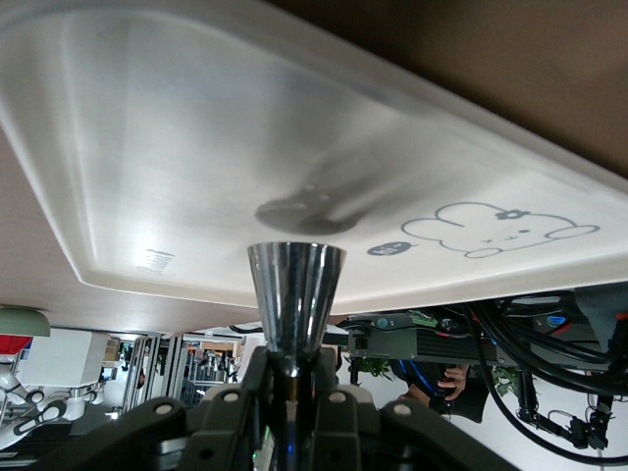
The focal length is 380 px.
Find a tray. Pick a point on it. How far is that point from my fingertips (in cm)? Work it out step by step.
Where the fingertips would meet: at (293, 383), depth ≈ 16.4 cm
Tray: at (148, 148), depth ≈ 10.5 cm
Ahead = object depth - fingertip depth = 10.5 - 16.4 = -5.9 cm
Right of the fingertips ≈ -3.6 cm
Down from the fingertips ≈ -8.7 cm
Distance = √(ahead² + right² + down²) = √((-5.9)² + (-3.6)² + (-8.7)²) = 11.1 cm
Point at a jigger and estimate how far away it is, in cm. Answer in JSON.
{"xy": [295, 293], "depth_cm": 13.6}
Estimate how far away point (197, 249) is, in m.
0.211
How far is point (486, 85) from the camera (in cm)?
7.6
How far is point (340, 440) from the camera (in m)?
0.091
